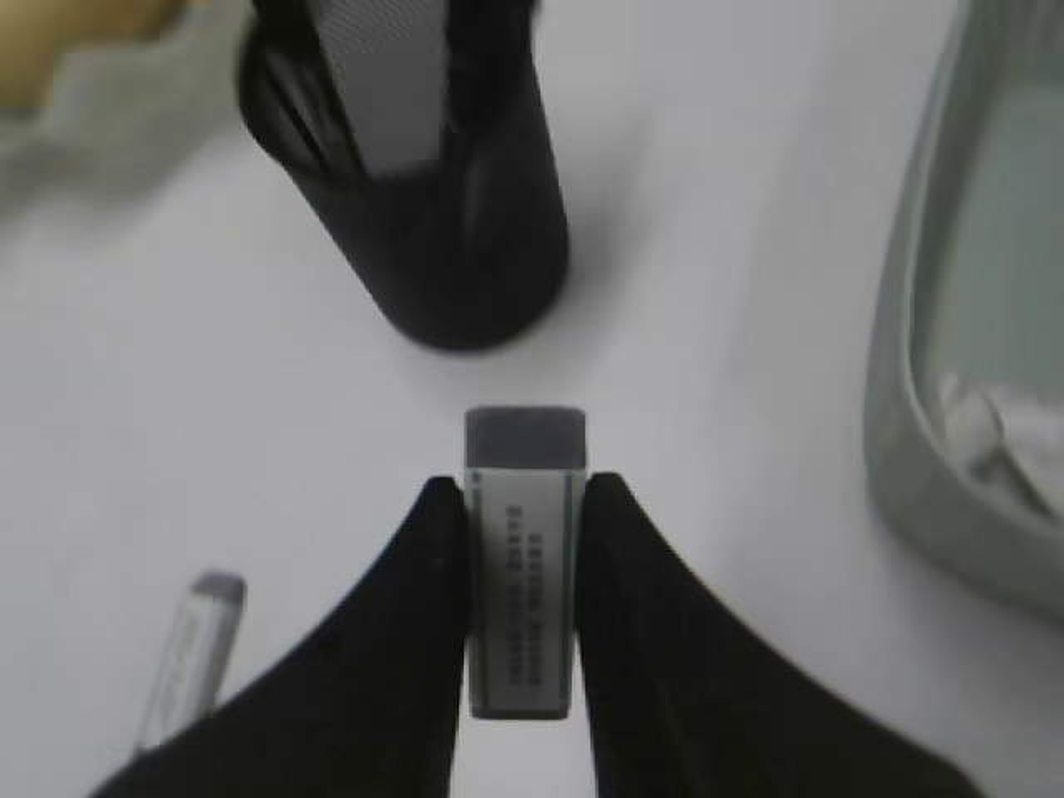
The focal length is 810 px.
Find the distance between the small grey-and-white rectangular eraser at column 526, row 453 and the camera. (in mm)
101 mm
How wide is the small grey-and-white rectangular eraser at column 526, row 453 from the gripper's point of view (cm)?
1.3 cm
